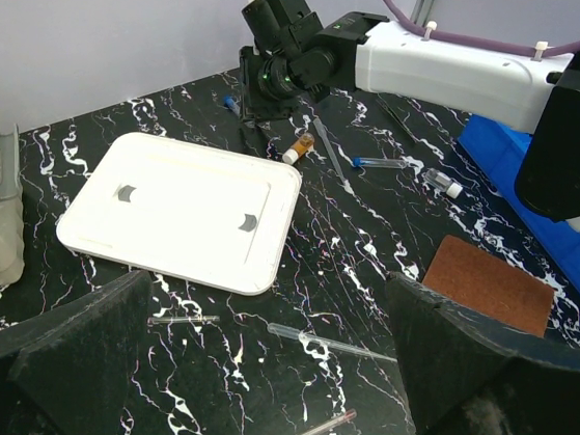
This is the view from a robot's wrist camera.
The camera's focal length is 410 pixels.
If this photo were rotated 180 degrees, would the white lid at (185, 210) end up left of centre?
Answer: no
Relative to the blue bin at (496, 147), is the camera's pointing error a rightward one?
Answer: no
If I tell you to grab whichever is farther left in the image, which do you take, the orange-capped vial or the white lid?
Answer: the white lid
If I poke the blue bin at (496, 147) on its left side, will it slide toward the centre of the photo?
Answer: no
